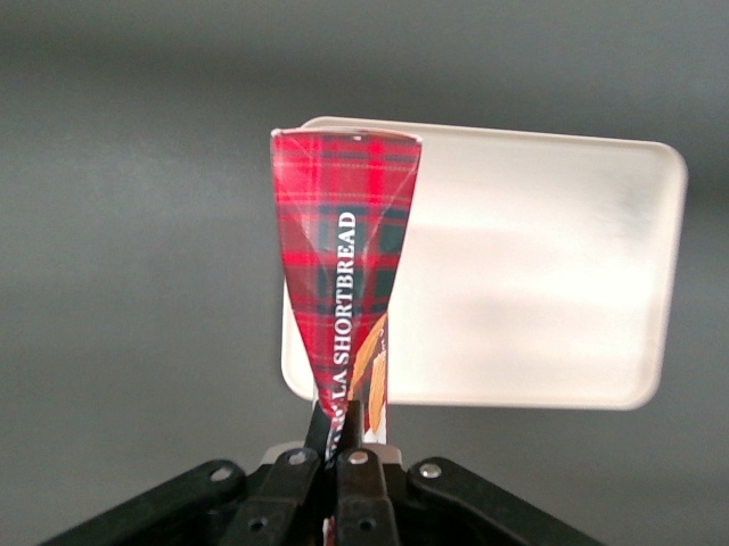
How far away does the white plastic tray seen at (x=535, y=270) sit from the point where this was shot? about 42.4 cm
